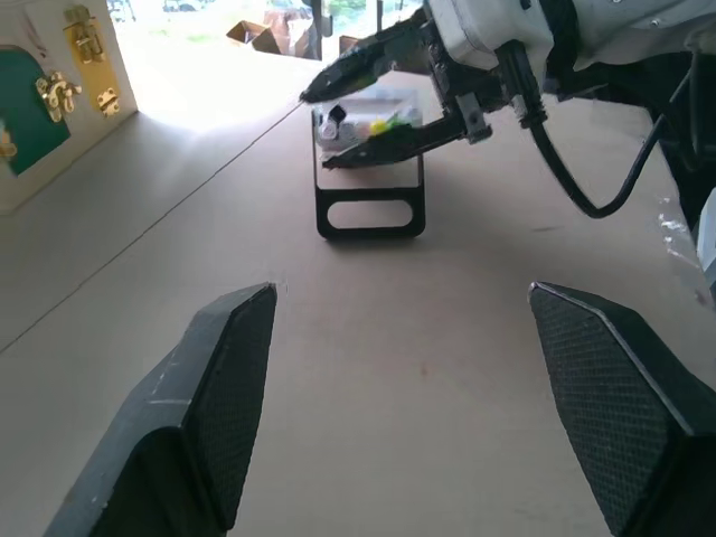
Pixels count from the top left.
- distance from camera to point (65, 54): 345 millimeters.
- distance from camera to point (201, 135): 422 millimeters.
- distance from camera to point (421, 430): 202 millimeters.
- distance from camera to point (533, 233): 324 millimeters.
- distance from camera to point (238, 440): 72 millimeters.
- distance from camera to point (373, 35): 266 millimeters.
